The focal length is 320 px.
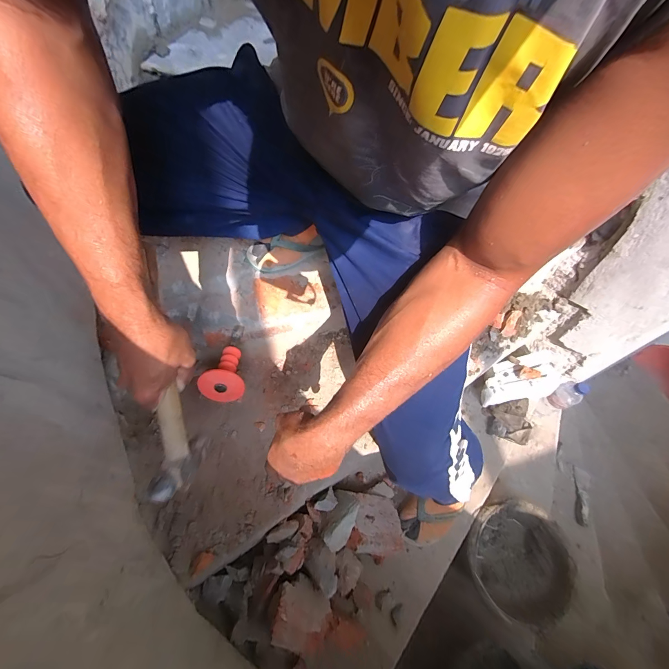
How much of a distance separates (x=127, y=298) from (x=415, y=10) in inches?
12.00

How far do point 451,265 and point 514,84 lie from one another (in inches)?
6.15

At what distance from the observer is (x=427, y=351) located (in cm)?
29.9

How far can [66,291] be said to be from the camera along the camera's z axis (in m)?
0.481

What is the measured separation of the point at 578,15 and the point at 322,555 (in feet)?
2.513

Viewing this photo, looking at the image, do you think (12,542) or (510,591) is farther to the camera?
(510,591)

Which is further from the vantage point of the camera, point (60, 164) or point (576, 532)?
point (576, 532)

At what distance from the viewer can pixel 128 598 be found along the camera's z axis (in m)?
0.384

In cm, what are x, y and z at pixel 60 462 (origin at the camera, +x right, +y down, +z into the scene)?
(-33.8, 15.8, 39.0)

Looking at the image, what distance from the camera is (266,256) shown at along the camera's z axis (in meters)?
0.659

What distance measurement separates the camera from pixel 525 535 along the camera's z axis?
81.6 centimetres

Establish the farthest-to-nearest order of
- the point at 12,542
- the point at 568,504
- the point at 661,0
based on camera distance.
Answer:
the point at 568,504
the point at 12,542
the point at 661,0

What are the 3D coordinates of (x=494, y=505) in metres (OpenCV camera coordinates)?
(0.385, 0.410, 0.759)

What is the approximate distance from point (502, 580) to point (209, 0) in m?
1.669

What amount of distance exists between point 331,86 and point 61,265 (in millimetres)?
482

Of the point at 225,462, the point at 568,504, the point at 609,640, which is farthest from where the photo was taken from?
the point at 568,504

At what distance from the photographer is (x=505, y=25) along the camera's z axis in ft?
0.482

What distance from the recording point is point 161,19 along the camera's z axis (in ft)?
2.470

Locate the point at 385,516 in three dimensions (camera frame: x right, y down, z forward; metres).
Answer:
(0.112, 0.400, 0.694)

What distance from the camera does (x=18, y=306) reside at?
1.265 feet

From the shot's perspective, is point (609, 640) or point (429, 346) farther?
point (609, 640)

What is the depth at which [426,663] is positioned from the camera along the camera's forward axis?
71.6cm

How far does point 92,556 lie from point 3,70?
464mm
